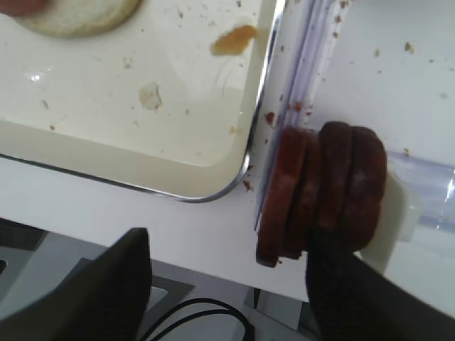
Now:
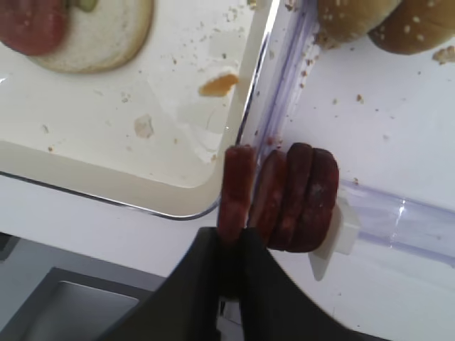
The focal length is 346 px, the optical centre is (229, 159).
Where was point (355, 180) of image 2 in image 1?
[406, 150]
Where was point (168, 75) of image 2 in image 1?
[175, 33]
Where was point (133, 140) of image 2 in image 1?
[139, 113]
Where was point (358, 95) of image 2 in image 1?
[407, 43]
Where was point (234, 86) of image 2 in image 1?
[252, 40]
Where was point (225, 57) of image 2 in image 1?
[239, 5]
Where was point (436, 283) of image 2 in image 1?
out of view
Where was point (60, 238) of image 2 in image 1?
[70, 225]
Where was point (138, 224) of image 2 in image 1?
[152, 208]
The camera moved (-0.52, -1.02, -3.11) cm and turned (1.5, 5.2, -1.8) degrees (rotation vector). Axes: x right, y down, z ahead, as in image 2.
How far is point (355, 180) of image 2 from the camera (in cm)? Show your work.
Match in image 1: (406, 150)
Lens distortion: small
Corrected for the turn = (406, 150) rotated by (-1.5, -5.2, 1.8) degrees = (368, 164)
Parallax in y = 164 - 180 = -16 px
Pixels from centre = 164 - 159 = 5 px
Depth = (focal length × move down - pixels from centre × move ahead) / parallax = (346 × (-1.02) - 5 × (-3.11)) / (-16) = (-352.92 - (-15.55)) / (-16) = -337.37 / (-16) = 21.1 cm
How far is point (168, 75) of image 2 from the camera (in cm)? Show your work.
Match in image 1: (175, 33)
Lens distortion: small
Corrected for the turn = (175, 33) rotated by (-1.5, -5.2, 1.8) degrees = (147, 39)
Parallax in y = 39 - 75 = -36 px
Pixels from centre = 39 - 159 = -120 px
Depth = (focal length × move down - pixels from centre × move ahead) / parallax = (346 × (-1.02) - (-120) × (-3.11)) / (-36) = (-352.92 - 373.2) / (-36) = -726.12 / (-36) = 20.2 cm
